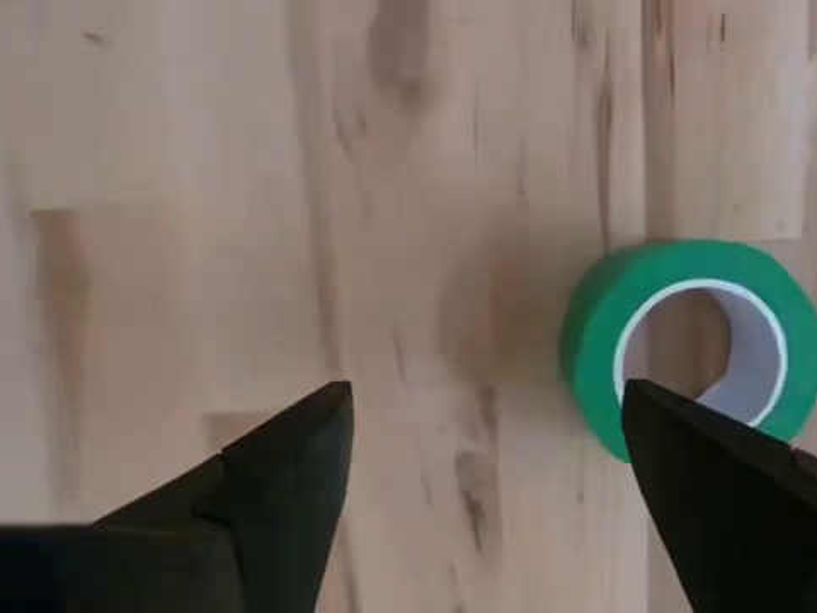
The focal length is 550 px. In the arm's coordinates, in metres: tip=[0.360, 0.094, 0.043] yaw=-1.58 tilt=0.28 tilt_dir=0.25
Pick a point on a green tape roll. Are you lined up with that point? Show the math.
Green tape roll: at (765, 392)
Where the gripper would land: (494, 355)
Offset right in the picture ≈ 0.068 m
Offset up in the picture ≈ -0.005 m
Picture right, in the arm's axes = (cos(yaw), sin(yaw)) = (cos(-1.58), sin(-1.58)) = (-0.009, -1.000)
Picture up, in the arm's axes = (-sin(yaw), cos(yaw)) = (1.000, -0.009)
Move = offset right × picture right + offset up × picture up = 0.068 × (-0.009, -1.000) + (-0.005) × (1.000, -0.009) = (-0.006, -0.068) m
Goal = tip + move = (0.360, 0.094) + (-0.006, -0.068) = (0.354, 0.026) m
Length of the move = √((-0.006)² + (-0.068)²) = 0.068 m
Lined up (within 0.02 m)? 0.068 ≥ 0.02, so no
